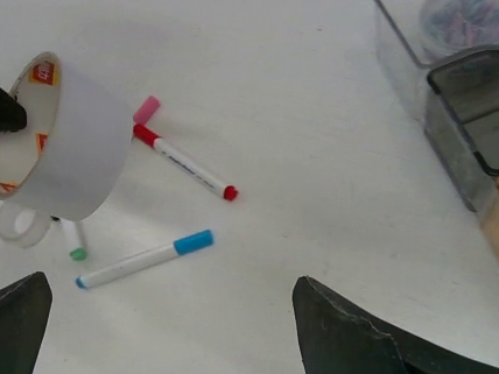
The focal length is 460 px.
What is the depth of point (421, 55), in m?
0.288
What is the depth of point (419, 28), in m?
0.306
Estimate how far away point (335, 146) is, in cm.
35.7
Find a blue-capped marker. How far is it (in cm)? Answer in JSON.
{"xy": [143, 258], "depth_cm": 37.4}
